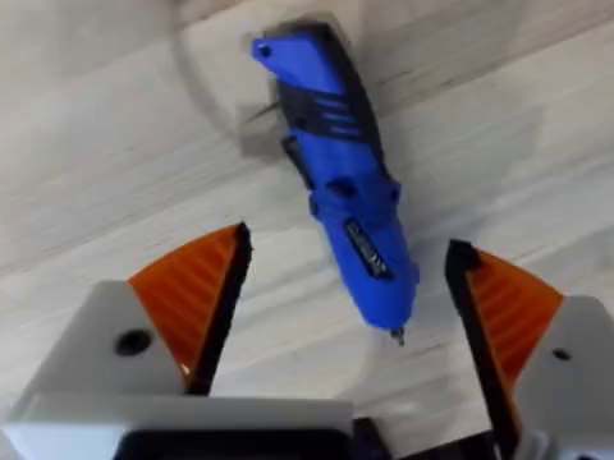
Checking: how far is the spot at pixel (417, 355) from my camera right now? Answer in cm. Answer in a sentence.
I'd say 37.9 centimeters.
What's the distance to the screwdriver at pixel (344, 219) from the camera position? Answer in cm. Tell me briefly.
Roughly 27.5 centimeters.
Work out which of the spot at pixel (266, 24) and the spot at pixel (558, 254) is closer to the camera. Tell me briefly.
The spot at pixel (266, 24), by the look of it.
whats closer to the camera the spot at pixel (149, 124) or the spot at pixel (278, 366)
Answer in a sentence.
The spot at pixel (149, 124) is closer to the camera.
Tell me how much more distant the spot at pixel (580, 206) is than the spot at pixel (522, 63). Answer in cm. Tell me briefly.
by 4.2 centimeters
